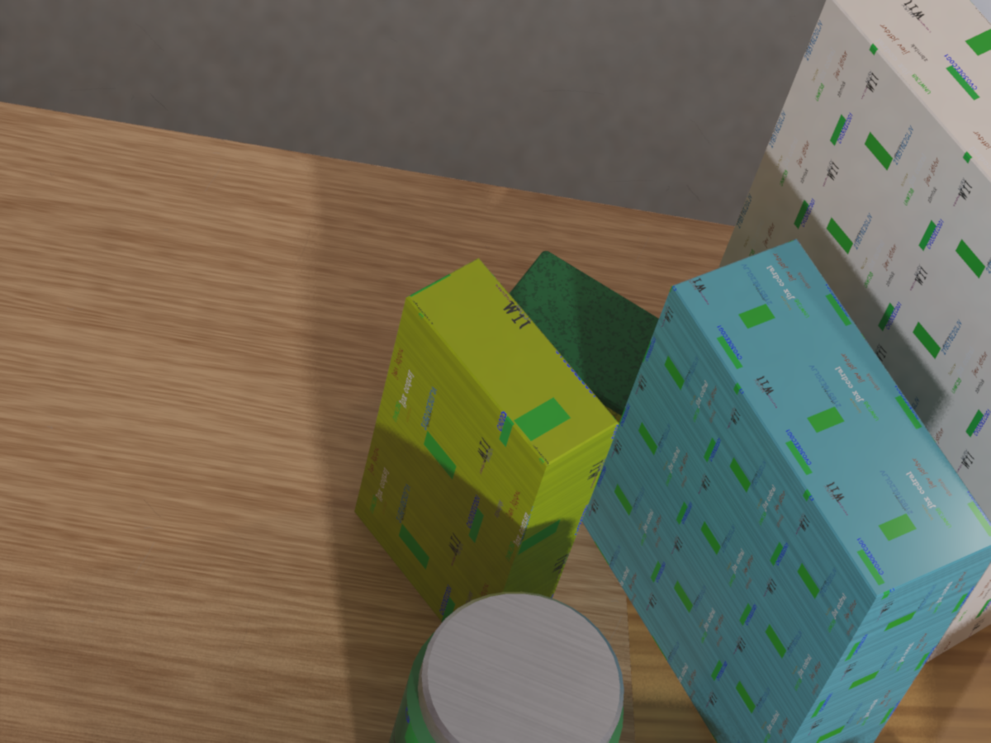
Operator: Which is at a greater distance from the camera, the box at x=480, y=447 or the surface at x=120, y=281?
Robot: surface at x=120, y=281
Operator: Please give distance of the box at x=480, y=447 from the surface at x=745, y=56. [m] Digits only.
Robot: 0.61
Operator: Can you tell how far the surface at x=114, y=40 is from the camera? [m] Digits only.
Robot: 1.74
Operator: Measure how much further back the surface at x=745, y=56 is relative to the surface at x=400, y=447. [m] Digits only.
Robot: 0.48
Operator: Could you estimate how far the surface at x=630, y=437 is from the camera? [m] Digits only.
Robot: 1.23
